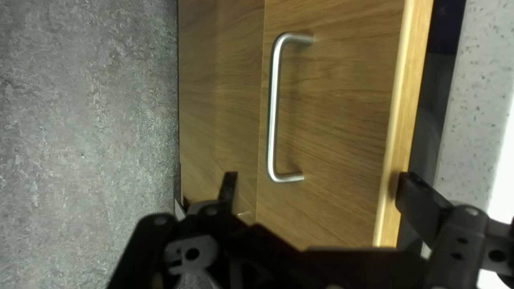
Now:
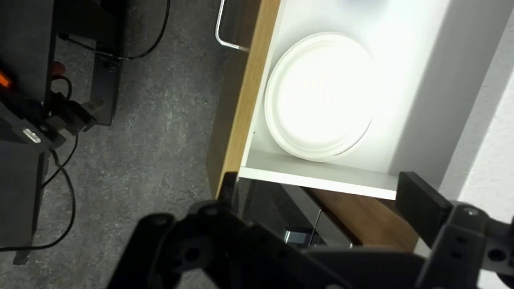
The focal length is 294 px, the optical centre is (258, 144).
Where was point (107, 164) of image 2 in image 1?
out of view
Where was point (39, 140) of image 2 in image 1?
out of view
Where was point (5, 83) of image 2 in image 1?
out of view
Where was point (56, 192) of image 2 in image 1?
out of view
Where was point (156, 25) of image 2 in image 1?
out of view
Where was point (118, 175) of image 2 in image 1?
out of view
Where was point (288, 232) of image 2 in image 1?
out of view
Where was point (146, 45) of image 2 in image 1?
out of view
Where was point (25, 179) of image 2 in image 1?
out of view
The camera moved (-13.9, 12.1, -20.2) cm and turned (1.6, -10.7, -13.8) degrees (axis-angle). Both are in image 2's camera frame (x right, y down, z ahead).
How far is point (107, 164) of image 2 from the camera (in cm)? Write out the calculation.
Same point in image 1: out of view, so can't triangulate
Depth by eye ≈ 112.2 cm
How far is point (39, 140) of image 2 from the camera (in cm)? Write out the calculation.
Same point in image 1: out of view, so can't triangulate
Depth by eye ≈ 29.2 cm
